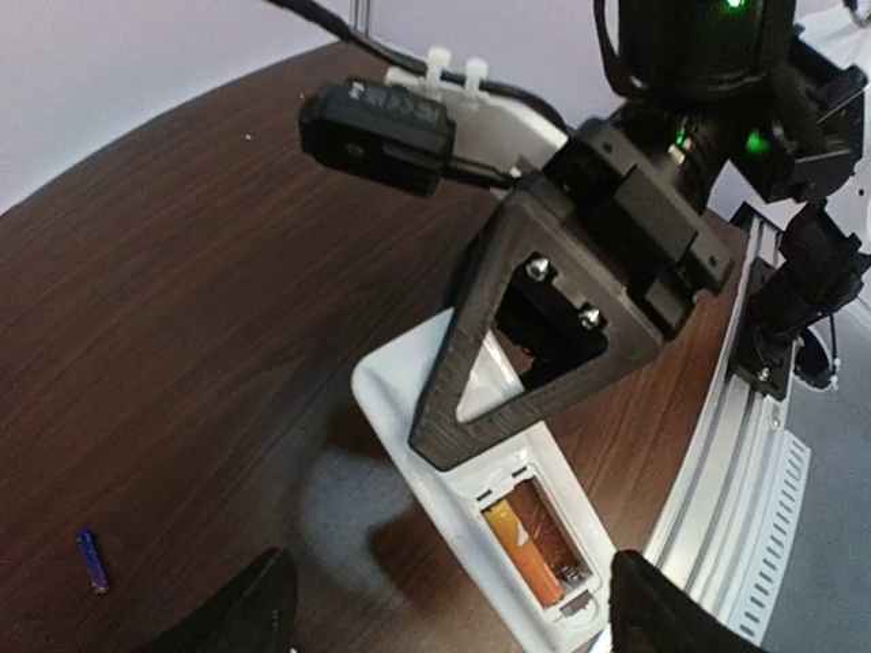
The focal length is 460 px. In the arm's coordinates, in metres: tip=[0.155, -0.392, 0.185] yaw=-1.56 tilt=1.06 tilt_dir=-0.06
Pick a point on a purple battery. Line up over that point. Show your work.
Purple battery: pixel (86, 538)
Spot straight below the gripper: (409, 609)
Gap right in the picture ~ -0.209 m
Gap up in the picture ~ 0.008 m
Picture right, in the arm's axes = (cos(yaw), sin(yaw)) = (cos(-1.56), sin(-1.56)) = (0.011, -1.000)
Picture up, in the arm's axes = (-sin(yaw), cos(yaw)) = (1.000, 0.011)
Move = gap right * picture right + gap up * picture up = -0.209 * (0.011, -1.000) + 0.008 * (1.000, 0.011) = (0.006, 0.209) m
New position = tip + move = (0.155, -0.392) + (0.006, 0.209) = (0.161, -0.183) m
Length of the move = sqrt(0.006**2 + 0.209**2) = 0.209 m
Already lined up (within 0.02 m)? 0.209 >= 0.02, so no
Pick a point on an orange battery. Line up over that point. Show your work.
Orange battery: pixel (500, 516)
Spot straight below the gripper: (409, 609)
Gap right in the picture ~ 0.021 m
Gap up in the picture ~ 0.025 m
Picture right, in the arm's axes = (cos(yaw), sin(yaw)) = (cos(-1.56), sin(-1.56)) = (0.011, -1.000)
Picture up, in the arm's axes = (-sin(yaw), cos(yaw)) = (1.000, 0.011)
Move = gap right * picture right + gap up * picture up = 0.021 * (0.011, -1.000) + 0.025 * (1.000, 0.011) = (0.025, -0.021) m
New position = tip + move = (0.155, -0.392) + (0.025, -0.021) = (0.180, -0.413) m
Length of the move = sqrt(0.025**2 + (-0.021)**2) = 0.033 m
Already lined up (within 0.02 m)? 0.033 >= 0.02, so no
